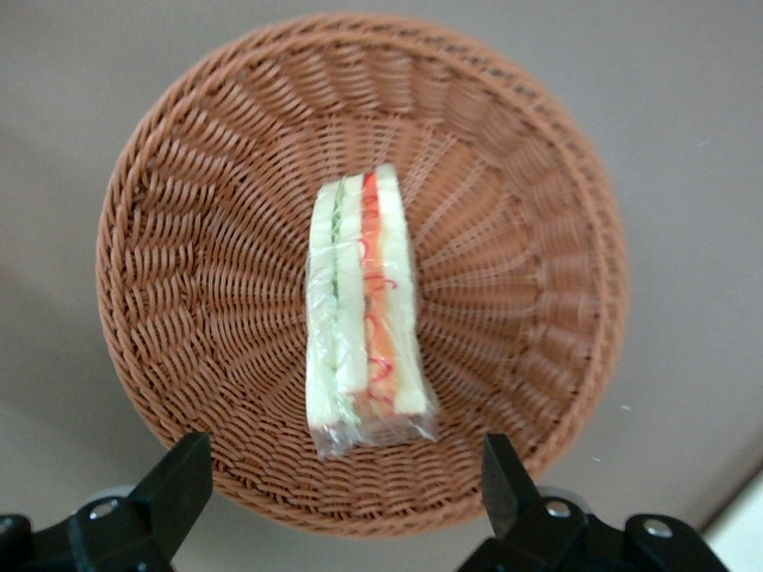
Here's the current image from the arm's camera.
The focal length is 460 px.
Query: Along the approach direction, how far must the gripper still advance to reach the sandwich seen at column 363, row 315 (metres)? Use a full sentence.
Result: The along-axis distance from the fingertips to the sandwich seen at column 363, row 315 works out to 0.045 m.
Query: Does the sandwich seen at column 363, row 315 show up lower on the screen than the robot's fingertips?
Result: No.
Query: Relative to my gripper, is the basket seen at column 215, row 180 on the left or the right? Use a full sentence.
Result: The basket seen at column 215, row 180 is positioned to the gripper's left.
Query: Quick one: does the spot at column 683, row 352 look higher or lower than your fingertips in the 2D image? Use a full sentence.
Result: In the 2D image, the spot at column 683, row 352 appears higher than the fingertips.
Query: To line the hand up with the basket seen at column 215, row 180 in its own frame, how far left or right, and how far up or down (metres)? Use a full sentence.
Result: It's 0.091 m to the left and 0.100 m up in the gripper's frame.
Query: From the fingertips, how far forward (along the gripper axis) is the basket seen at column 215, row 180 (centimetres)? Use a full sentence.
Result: Depth-wise, along the approach, the basket seen at column 215, row 180 lies in front of the fingers by 13.8 cm.
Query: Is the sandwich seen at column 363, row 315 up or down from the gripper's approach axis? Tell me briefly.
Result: Move up.
